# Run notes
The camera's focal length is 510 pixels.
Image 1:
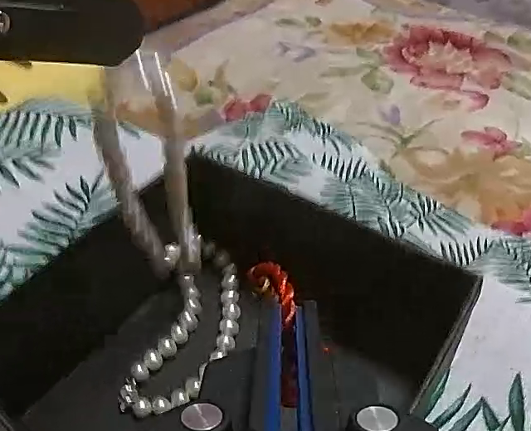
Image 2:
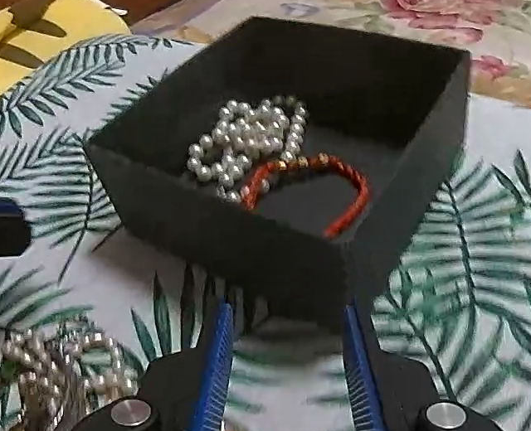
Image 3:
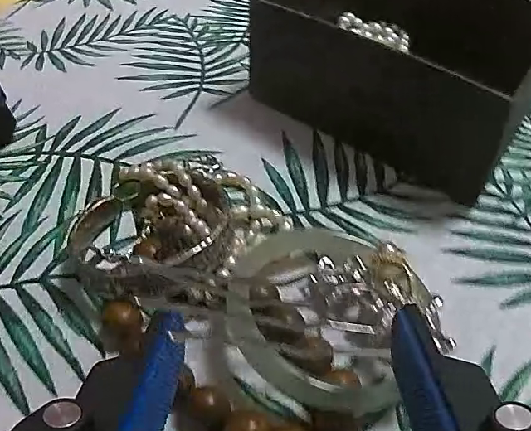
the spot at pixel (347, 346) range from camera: 157 mm
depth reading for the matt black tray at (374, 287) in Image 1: 179 mm
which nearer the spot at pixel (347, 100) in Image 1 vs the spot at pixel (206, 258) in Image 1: The spot at pixel (206, 258) in Image 1
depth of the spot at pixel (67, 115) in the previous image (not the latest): 346 mm
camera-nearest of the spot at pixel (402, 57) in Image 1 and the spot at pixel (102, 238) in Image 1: The spot at pixel (102, 238) in Image 1
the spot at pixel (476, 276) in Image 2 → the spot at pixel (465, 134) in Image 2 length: 77 mm
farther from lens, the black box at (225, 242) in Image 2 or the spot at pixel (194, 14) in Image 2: The spot at pixel (194, 14) in Image 2
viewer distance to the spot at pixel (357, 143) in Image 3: 229 mm
